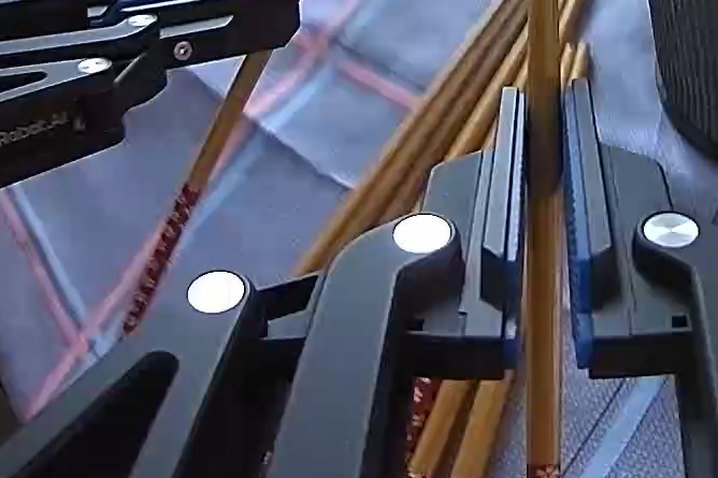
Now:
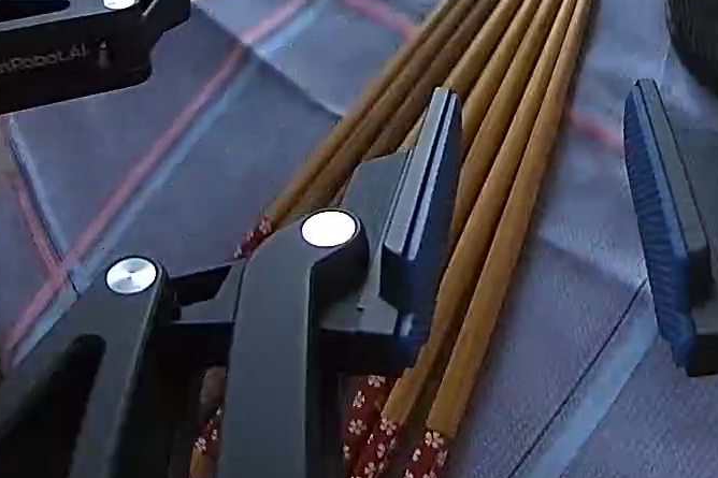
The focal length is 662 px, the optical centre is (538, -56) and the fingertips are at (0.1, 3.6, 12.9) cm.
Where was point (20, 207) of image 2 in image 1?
[36, 278]
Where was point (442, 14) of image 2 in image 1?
[442, 87]
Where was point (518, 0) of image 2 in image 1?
[515, 71]
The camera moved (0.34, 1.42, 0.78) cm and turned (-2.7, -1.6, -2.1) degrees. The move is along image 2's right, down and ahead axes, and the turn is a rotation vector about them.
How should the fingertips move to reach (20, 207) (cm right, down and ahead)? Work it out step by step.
Same point in image 1: (36, 278)
Lens distortion: too large to triangulate
Estimated depth ~ 19.2 cm
Right of the camera ~ -21.2 cm
Down from the camera ~ 10.8 cm
From the fingertips = (right, down, depth) - fingertips = (-21.2, 10.8, 19.2) - (0.1, 3.6, 12.9) = (-21.3, 7.2, 6.3) cm
Between the fingers? no
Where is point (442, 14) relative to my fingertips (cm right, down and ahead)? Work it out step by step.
Same point in image 1: (442, 87)
Lens distortion: too large to triangulate
Estimated depth ~ 21.3 cm
Right of the camera = (x - centre x) * depth / focal length = (442 - 538) * 21.3 / 662 = -3.1 cm
Down from the camera = (y - centre y) * depth / focal length = (14 - (-56)) * 21.3 / 662 = 2.3 cm
From the fingertips = (right, down, depth) - fingertips = (-3.1, 2.3, 21.3) - (0.1, 3.6, 12.9) = (-3.2, -1.3, 8.4) cm
Between the fingers? no
